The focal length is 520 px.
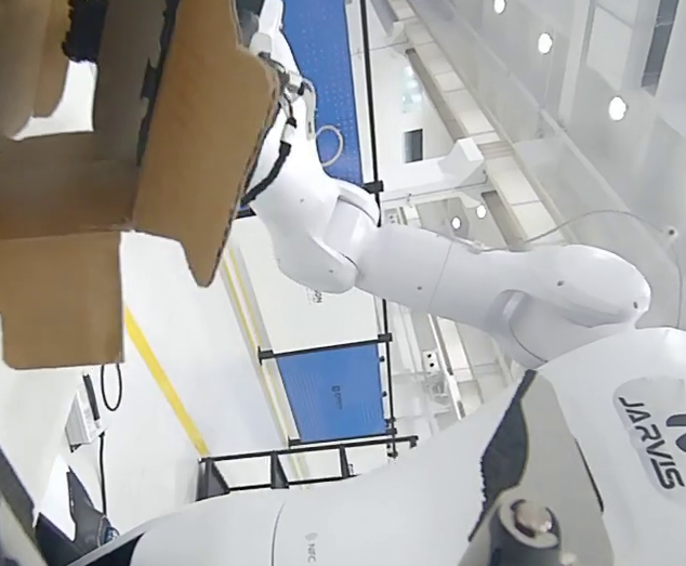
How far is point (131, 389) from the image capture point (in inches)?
72.53

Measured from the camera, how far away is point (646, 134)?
15.679 feet

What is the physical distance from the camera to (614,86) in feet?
16.293

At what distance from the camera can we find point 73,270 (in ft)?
0.457

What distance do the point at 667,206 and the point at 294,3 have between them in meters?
3.565

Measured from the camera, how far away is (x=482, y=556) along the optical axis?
0.267ft

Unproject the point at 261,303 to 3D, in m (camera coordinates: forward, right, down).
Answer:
(3.975, -0.625, 0.155)

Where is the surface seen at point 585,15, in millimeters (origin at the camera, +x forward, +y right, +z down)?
(5072, 2081, -2298)

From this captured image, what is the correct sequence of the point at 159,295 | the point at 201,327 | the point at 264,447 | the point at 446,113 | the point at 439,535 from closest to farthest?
the point at 439,535 < the point at 159,295 < the point at 201,327 < the point at 264,447 < the point at 446,113

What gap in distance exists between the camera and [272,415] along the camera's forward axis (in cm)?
422.9

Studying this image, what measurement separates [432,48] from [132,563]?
7.081m

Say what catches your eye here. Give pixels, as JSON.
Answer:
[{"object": "carton", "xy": [22, 94]}]

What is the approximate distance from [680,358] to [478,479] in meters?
0.175

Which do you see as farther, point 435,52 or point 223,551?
point 435,52

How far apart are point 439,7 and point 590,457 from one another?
7396 millimetres

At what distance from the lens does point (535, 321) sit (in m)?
0.586

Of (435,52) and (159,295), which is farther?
(435,52)

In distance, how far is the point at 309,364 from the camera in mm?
4069
